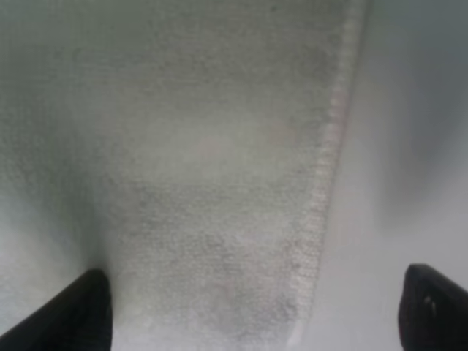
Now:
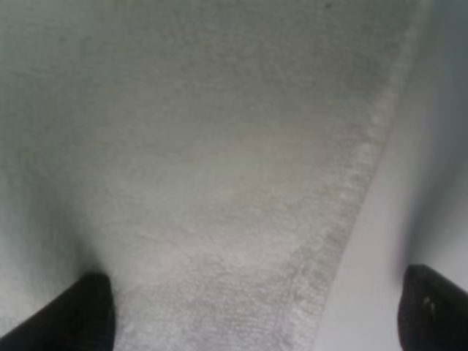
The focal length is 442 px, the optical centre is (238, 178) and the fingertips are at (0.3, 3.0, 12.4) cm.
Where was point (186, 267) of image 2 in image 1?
[191, 249]
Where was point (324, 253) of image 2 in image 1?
[311, 224]
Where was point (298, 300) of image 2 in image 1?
[296, 268]
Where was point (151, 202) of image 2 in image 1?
[152, 186]
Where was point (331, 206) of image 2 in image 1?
[309, 182]
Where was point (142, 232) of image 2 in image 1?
[146, 216]
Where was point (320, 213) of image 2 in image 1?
[301, 190]
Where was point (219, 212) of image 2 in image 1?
[211, 193]
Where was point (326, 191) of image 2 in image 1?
[302, 169]
